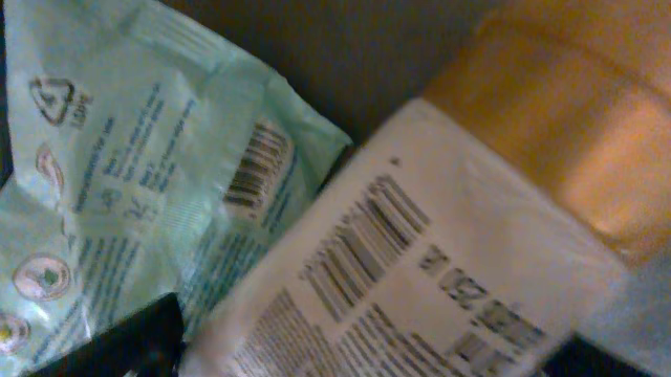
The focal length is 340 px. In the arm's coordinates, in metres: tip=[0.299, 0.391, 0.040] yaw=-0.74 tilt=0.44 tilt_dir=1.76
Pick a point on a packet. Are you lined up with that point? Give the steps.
Packet: at (175, 150)
Where the gripper would land: (333, 309)
Error right in the image ≈ -0.039 m
Error up in the image ≈ 0.044 m
Image right, in the arm's axes = (cos(yaw), sin(yaw)) = (cos(-0.74), sin(-0.74)) = (0.738, -0.674)
Image up, in the arm's axes = (-sin(yaw), cos(yaw)) = (0.674, 0.738)
Move = error right × image right + error up × image up = -0.039 × (0.738, -0.674) + 0.044 × (0.674, 0.738) = (0.001, 0.059) m
Goal = tip + move = (0.299, 0.391) + (0.001, 0.059) = (0.300, 0.450) m
Distance to move = √(0.001² + 0.059²) = 0.059 m
Lined up (within 0.02 m)? 0.059 ≥ 0.02, so no
